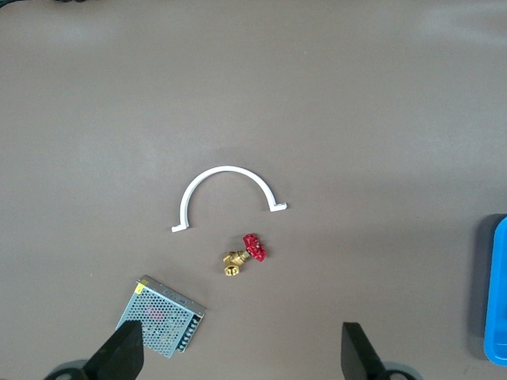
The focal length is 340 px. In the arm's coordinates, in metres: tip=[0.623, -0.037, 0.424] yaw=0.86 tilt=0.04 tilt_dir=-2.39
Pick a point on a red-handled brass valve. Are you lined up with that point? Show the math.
Red-handled brass valve: at (234, 259)
Where the gripper would land: (267, 227)
Offset right in the picture ≈ -0.056 m
Offset up in the picture ≈ -0.050 m
Picture right, in the arm's axes = (cos(yaw), sin(yaw)) = (cos(0.86), sin(0.86)) = (0.652, 0.758)
Picture up, in the arm's axes = (-sin(yaw), cos(yaw)) = (-0.758, 0.652)
Move = offset right * picture right + offset up * picture up = -0.056 * (0.652, 0.758) + (-0.050) * (-0.758, 0.652) = (0.001, -0.075) m
New position = tip + move = (0.623, -0.037) + (0.001, -0.075) = (0.624, -0.112) m
Length of the move = sqrt(0.001^2 + (-0.075)^2) = 0.075 m
Lined up (within 0.02 m)? 0.075 >= 0.02, so no
